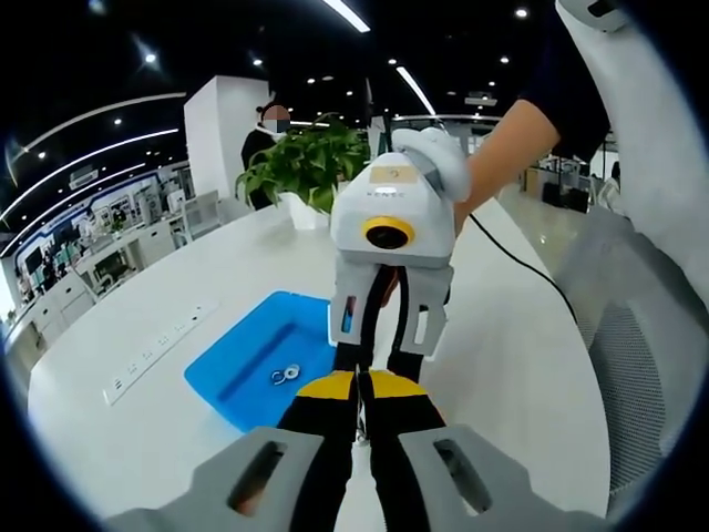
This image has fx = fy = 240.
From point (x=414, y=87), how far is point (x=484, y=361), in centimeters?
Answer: 513.3 cm
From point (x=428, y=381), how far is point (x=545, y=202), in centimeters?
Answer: 556.0 cm
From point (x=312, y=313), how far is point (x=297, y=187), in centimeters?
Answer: 38.4 cm
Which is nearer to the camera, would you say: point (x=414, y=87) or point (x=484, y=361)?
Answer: point (x=484, y=361)
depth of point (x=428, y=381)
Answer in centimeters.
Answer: 20.4 cm
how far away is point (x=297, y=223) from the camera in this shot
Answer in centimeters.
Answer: 70.2 cm
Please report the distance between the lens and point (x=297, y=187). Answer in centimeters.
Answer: 54.6 cm
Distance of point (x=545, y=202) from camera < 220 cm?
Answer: no
